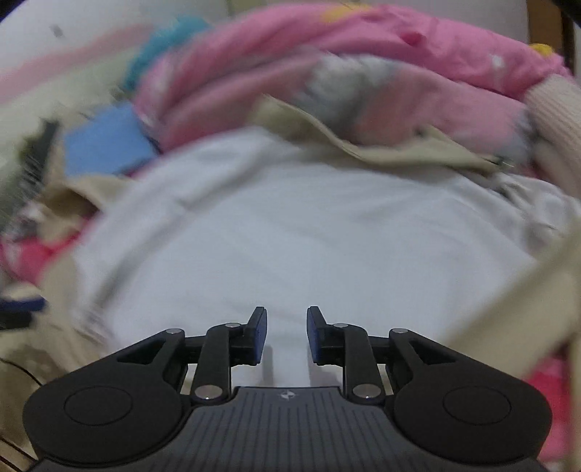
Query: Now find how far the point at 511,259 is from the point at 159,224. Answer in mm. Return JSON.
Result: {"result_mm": 376}
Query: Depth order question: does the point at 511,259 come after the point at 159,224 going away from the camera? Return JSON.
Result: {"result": false}
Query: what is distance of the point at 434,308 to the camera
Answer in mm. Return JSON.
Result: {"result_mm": 170}
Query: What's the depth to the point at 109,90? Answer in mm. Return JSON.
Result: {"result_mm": 964}
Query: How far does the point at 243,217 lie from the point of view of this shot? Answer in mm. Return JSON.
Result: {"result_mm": 295}
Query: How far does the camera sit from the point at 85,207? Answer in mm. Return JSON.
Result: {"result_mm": 388}
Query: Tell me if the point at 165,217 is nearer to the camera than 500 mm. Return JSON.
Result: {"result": true}
